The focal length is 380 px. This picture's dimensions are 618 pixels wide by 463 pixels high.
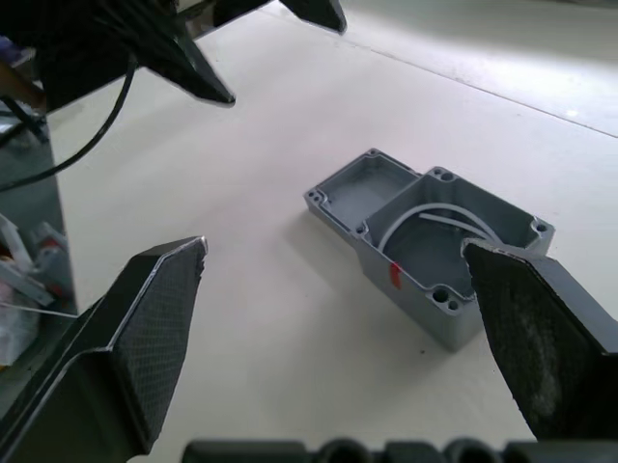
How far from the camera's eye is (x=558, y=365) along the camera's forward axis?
6.5 cm

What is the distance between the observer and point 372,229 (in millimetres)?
231

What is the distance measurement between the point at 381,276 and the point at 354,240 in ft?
0.087

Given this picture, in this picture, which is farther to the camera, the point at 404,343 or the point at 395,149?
the point at 395,149

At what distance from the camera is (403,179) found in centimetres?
28.8

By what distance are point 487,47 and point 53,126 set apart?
0.630 metres

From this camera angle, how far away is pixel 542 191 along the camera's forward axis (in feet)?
0.816

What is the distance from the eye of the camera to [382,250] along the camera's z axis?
0.771 feet

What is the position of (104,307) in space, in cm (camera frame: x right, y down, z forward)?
(-3.6, 1.4, 6.7)

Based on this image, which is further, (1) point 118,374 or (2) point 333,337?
(2) point 333,337

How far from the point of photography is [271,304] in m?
0.256

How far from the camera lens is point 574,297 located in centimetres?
6.6

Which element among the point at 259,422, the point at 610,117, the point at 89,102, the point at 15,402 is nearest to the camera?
the point at 15,402

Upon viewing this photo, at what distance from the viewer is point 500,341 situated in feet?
0.275

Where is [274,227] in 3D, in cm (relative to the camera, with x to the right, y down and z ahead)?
(-2.6, -0.2, 30.2)

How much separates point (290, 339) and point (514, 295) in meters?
0.173

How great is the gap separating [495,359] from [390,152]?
251mm

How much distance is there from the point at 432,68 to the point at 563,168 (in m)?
0.192

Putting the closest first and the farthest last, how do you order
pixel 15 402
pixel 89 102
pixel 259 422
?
1. pixel 15 402
2. pixel 259 422
3. pixel 89 102

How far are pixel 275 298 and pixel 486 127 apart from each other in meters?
0.219

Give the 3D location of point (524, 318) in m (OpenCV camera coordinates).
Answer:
(0.044, 0.018, 0.075)

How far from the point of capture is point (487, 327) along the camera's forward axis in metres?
0.090

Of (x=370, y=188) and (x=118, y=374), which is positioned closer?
(x=118, y=374)
